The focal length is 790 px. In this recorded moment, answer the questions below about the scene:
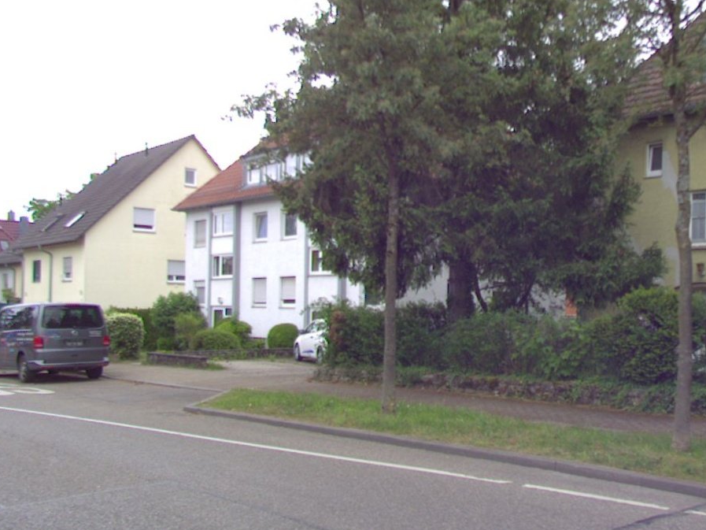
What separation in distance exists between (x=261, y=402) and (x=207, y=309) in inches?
968

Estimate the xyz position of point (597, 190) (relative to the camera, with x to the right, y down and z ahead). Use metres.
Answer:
(5.09, -1.53, 15.89)

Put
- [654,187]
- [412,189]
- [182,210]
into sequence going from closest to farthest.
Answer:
[412,189]
[654,187]
[182,210]

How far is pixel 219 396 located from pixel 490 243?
19.8 feet

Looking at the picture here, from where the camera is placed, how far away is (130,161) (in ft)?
174

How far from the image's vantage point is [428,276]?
15.2 m

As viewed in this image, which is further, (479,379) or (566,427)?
(479,379)

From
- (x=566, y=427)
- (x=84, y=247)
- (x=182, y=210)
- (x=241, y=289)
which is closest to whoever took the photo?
(x=566, y=427)

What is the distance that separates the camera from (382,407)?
38.4 feet

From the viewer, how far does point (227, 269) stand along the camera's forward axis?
37.9 m

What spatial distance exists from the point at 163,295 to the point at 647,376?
37979 mm

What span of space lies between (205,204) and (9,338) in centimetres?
1739

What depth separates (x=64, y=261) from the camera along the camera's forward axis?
46181 mm

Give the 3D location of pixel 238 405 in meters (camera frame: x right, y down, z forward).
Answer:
(-1.97, 2.39, 14.14)

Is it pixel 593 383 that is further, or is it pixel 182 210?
pixel 182 210

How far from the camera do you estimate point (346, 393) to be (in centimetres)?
1543

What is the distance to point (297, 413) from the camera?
12344mm

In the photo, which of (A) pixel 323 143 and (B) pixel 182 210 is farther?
(B) pixel 182 210

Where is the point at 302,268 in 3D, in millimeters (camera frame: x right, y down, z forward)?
(-1917, 169, 32081)

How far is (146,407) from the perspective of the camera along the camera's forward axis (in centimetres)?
1492

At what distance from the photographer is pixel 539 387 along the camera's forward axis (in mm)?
12964

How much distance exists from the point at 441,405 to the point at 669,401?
376 centimetres

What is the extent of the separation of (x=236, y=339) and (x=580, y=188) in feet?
54.8
